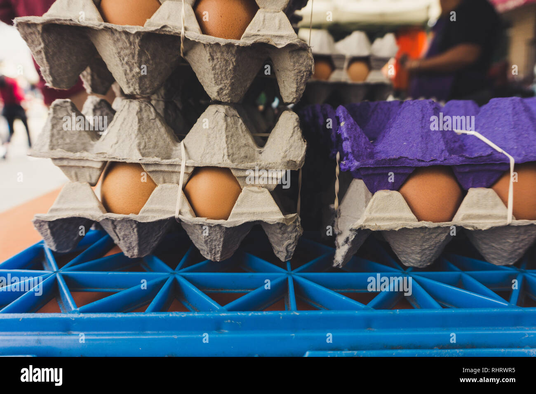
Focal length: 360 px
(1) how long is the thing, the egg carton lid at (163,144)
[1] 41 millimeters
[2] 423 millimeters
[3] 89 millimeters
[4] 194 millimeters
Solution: 4
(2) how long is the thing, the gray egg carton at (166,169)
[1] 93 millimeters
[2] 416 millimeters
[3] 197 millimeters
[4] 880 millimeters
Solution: 3
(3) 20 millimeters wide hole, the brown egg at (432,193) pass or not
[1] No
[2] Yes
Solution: 1
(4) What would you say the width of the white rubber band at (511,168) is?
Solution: 3 millimeters.
